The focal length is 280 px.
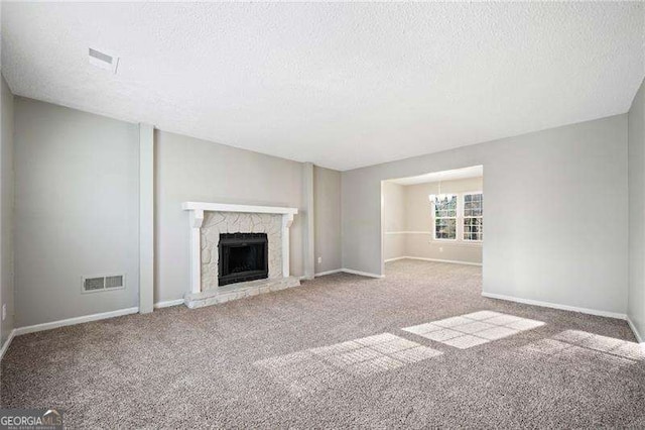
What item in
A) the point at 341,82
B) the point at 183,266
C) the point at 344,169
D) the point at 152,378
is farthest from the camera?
the point at 344,169

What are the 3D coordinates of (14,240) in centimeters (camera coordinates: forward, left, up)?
(281, 312, -26)

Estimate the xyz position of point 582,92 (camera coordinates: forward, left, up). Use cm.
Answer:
(271, -254, 120)

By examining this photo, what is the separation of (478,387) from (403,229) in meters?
7.56

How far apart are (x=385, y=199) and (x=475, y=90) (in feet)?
19.2

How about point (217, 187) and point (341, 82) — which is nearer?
point (341, 82)

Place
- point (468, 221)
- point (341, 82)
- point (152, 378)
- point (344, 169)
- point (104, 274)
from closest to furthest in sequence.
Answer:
1. point (152, 378)
2. point (341, 82)
3. point (104, 274)
4. point (344, 169)
5. point (468, 221)

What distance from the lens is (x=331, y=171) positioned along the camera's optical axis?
6430mm

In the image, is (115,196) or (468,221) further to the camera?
(468,221)

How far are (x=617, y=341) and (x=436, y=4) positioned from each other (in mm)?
3366

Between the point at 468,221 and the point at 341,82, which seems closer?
the point at 341,82

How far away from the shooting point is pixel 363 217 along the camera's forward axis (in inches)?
243

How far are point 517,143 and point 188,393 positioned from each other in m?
4.82

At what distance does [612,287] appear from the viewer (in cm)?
330

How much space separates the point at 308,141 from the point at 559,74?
2.99 meters

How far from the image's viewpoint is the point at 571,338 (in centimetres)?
269

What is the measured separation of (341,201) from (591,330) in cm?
469

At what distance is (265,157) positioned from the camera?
16.8ft

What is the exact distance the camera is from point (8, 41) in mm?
1980

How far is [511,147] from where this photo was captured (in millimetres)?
4062

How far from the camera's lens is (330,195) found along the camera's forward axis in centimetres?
639

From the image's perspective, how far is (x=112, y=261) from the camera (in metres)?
3.40

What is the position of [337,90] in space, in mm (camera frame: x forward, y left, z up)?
(2678, -141, 1202)
